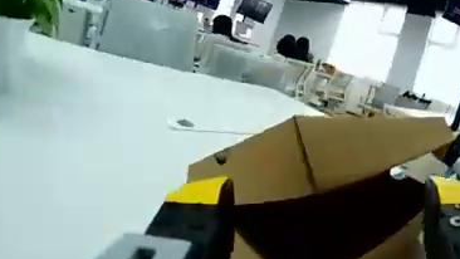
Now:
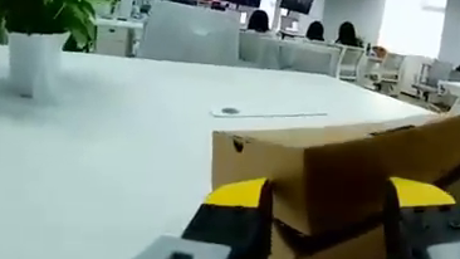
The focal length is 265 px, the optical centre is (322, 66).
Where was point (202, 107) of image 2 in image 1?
[160, 115]
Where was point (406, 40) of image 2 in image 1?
[356, 61]
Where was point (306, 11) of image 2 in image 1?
[261, 20]
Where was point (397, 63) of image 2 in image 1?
[345, 82]
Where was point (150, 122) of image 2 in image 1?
[109, 125]
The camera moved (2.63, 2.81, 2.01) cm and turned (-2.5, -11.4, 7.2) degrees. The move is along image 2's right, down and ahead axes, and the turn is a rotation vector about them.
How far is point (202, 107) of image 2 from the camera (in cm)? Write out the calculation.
In image 1: (160, 115)
Lens distortion: too large to triangulate
Estimated depth ≈ 53.6 cm
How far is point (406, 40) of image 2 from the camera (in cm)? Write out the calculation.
In image 1: (356, 61)
Lens distortion: small
Without the rotation = (356, 61) rotated by (2.5, 11.4, -7.2) degrees = (410, 41)
Parallax in x = 410 - 406 = 4 px, too small to triangulate
Estimated depth ≈ 540.0 cm
